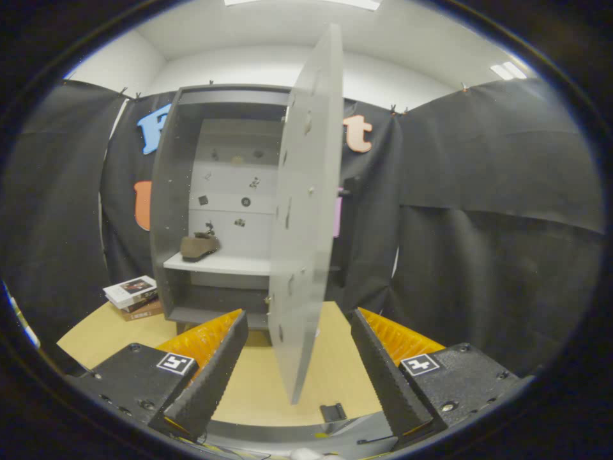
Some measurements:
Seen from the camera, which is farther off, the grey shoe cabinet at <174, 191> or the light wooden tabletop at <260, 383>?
The grey shoe cabinet is the farther one.
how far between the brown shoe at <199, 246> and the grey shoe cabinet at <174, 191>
approx 24.4 centimeters
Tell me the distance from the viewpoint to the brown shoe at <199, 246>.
I'd say 59.1 centimeters.
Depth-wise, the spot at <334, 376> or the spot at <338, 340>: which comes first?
The spot at <334, 376>.
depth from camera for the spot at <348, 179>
It's about 119.6 centimeters away.
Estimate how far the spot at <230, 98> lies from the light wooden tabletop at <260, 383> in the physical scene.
Somewhere around 99.6 centimeters.
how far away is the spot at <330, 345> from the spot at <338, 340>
Around 4.9 centimeters, point to point.
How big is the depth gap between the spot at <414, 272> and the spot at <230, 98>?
That's about 60.5 centimeters.
